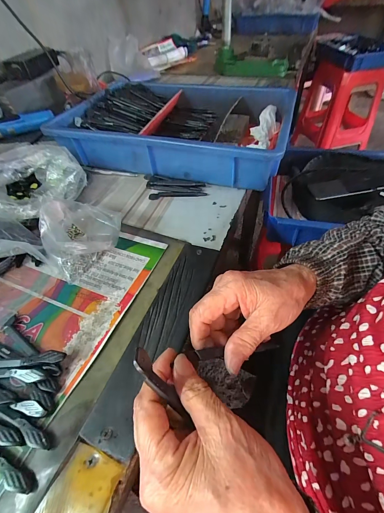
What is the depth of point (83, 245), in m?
0.315
